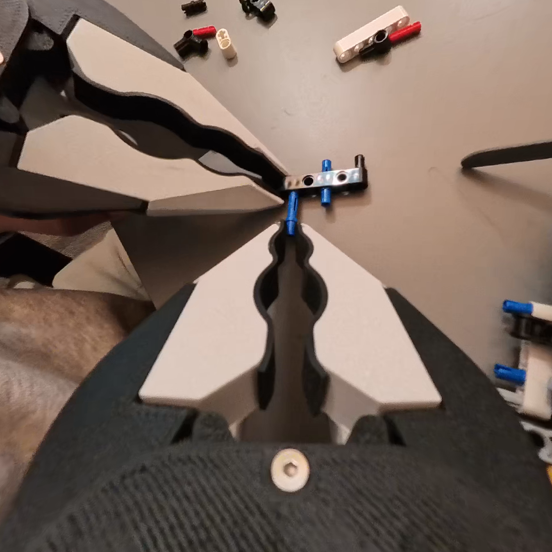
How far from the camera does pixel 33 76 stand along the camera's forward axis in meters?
0.118

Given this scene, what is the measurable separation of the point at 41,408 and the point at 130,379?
0.304 feet

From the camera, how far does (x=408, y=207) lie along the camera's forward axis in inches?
5.48

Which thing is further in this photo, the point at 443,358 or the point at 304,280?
the point at 304,280

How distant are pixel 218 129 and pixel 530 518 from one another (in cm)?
14.5

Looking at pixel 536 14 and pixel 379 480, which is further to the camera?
pixel 536 14

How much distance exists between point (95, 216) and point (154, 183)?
0.147 feet

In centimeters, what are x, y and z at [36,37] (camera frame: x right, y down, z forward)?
(-8.4, -8.4, 10.9)

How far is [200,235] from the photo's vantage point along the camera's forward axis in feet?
0.569

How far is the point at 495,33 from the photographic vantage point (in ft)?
0.444

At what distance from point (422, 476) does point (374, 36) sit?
0.603ft

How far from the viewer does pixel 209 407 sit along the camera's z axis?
67 mm

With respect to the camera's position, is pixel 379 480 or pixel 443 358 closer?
pixel 379 480

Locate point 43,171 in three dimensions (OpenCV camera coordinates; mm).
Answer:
(-77, -36, 107)

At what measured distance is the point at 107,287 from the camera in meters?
0.299

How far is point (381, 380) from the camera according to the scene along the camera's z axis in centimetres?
6.9

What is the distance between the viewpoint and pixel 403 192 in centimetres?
14.1

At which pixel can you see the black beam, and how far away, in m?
(327, 179), 0.145 m
